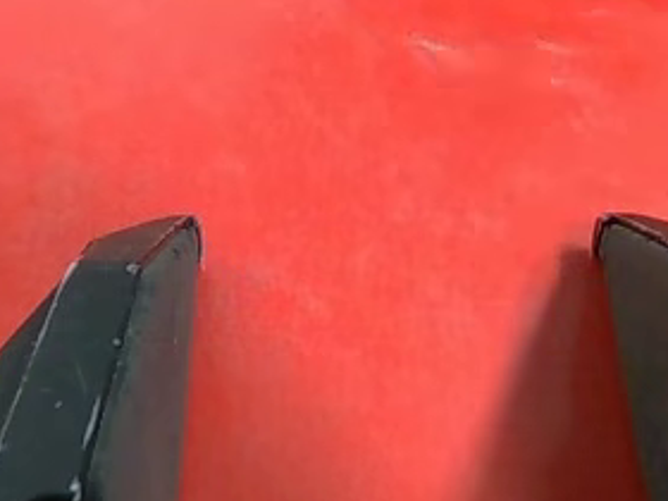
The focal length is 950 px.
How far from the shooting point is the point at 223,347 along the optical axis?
4.18 inches

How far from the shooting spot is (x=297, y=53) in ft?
0.42

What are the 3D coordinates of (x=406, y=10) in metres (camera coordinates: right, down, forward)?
(0.010, -0.035, 0.133)

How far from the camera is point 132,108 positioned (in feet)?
0.40

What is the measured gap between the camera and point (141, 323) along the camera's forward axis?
76mm

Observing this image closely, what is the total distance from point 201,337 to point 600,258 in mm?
48

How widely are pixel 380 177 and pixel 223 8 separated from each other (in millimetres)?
36

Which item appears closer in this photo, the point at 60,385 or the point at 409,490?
the point at 60,385

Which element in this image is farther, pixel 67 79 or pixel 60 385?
pixel 67 79

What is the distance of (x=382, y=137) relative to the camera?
0.399 ft

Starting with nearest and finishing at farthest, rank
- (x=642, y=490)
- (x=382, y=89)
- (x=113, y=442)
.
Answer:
(x=113, y=442) < (x=642, y=490) < (x=382, y=89)

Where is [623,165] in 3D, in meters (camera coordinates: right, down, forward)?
(0.037, -0.011, 0.121)

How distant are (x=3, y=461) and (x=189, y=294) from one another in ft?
0.14

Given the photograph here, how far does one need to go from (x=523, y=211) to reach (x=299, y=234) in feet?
0.09

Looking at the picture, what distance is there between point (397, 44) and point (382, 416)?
54 mm

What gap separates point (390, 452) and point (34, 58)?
0.07m

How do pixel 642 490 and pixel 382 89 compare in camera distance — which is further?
pixel 382 89

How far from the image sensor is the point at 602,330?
0.11 metres

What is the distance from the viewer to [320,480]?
9.9cm

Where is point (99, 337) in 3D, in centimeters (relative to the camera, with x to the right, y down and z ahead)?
(-1.8, 0.7, 7.2)

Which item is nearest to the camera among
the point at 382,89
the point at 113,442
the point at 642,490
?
the point at 113,442

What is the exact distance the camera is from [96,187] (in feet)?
0.38

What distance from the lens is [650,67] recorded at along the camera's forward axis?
128 mm
